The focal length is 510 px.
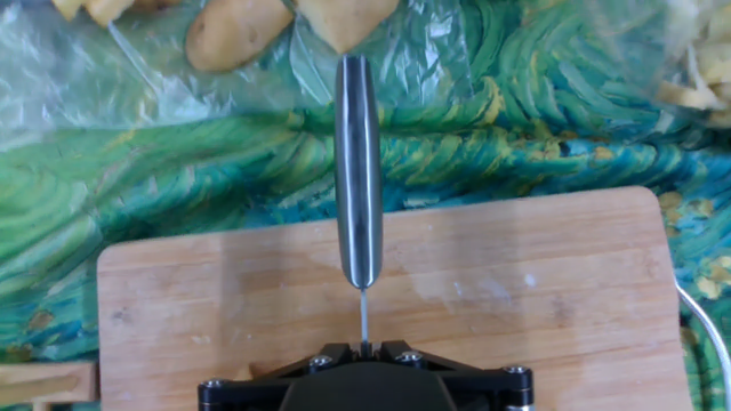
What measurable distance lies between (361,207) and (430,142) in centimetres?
17.2

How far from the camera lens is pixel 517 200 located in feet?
1.022

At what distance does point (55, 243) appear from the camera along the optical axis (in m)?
0.338

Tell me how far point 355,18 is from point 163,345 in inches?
9.62

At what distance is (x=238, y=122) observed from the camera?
34.5cm

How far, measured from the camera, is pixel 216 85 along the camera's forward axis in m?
0.355

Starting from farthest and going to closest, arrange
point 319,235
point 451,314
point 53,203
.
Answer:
1. point 53,203
2. point 319,235
3. point 451,314

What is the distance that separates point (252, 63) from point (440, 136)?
14.0cm

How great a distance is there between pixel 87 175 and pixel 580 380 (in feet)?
1.093

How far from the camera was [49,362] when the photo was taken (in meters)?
0.327

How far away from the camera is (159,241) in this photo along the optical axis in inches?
12.83

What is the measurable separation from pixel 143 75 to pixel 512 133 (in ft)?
0.831

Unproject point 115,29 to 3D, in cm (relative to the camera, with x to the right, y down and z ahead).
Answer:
(-17.7, -12.8, 36.0)

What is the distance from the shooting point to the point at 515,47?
13.88 inches

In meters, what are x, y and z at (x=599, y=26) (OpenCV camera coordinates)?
(0.155, -0.126, 0.351)

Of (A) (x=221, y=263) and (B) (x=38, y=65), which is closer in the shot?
(A) (x=221, y=263)

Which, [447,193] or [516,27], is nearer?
[447,193]

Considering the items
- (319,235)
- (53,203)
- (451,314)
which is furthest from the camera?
(53,203)

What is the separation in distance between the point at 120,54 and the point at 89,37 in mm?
24

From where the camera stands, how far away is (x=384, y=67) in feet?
1.160

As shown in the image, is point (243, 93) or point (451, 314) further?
point (243, 93)

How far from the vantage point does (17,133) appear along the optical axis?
1.160 feet

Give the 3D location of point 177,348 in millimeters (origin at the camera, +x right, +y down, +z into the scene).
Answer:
(-115, 81, 307)
